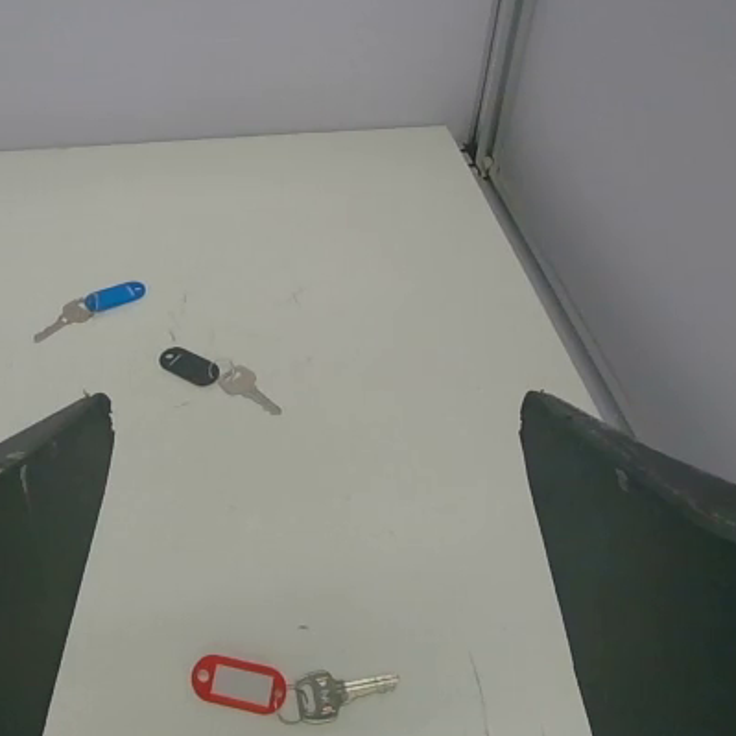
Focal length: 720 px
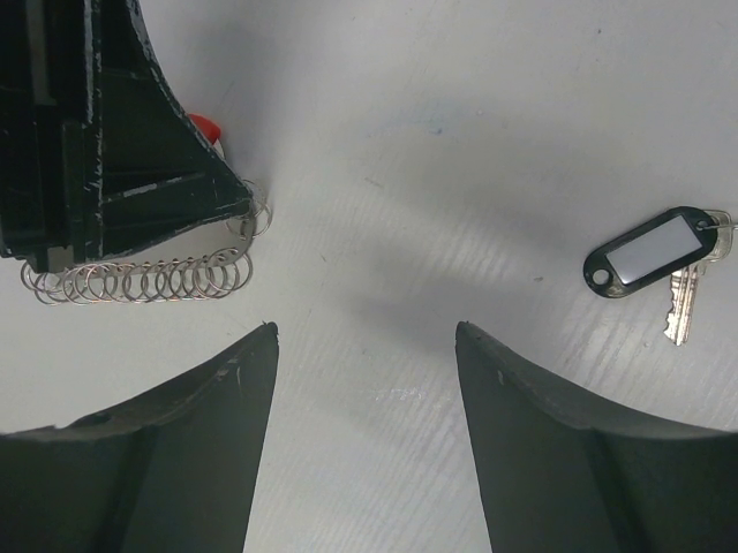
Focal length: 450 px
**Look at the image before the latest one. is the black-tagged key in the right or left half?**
left

